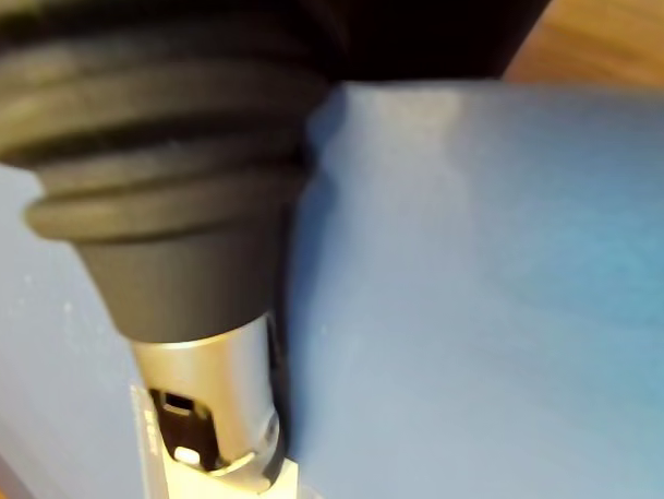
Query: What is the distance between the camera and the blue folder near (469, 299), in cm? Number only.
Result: 11.5
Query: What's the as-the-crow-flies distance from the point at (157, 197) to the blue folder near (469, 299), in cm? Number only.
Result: 10.1
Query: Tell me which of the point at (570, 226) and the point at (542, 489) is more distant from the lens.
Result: point at (542, 489)
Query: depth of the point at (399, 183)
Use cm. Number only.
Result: 11.5
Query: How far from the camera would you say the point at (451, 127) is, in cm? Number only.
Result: 10.0
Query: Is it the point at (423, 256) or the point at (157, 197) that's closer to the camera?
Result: point at (157, 197)
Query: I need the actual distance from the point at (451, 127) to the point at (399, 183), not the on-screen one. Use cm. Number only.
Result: 2.3
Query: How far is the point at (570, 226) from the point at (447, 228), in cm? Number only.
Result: 3.4
